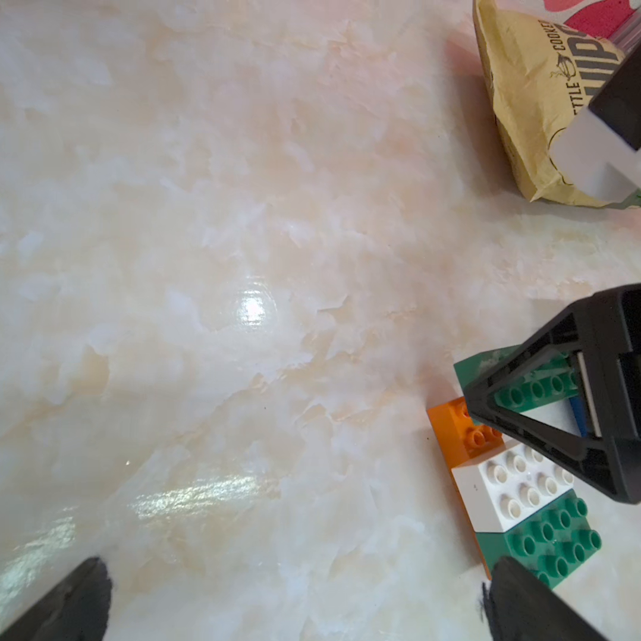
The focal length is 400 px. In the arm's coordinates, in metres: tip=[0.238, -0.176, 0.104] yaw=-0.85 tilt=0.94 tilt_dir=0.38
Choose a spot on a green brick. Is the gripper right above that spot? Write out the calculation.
Green brick: pixel (553, 541)
Where the gripper would land: (215, 554)
Error right in the image ≈ 0.159 m
Error up in the image ≈ 0.003 m
Image right, in the arm's axes = (cos(yaw), sin(yaw)) = (cos(-0.85), sin(-0.85)) = (0.660, -0.751)
Image up, in the arm's axes = (-sin(yaw), cos(yaw)) = (0.751, 0.660)
Move = error right × image right + error up × image up = 0.159 × (0.660, -0.751) + 0.003 × (0.751, 0.660) = (0.107, -0.117) m
Goal = tip + move = (0.238, -0.176) + (0.107, -0.117) = (0.345, -0.293) m
Distance to move = √(0.107² + (-0.117)²) = 0.159 m
Lined up (within 0.02 m)? 0.159 ≥ 0.02, so no
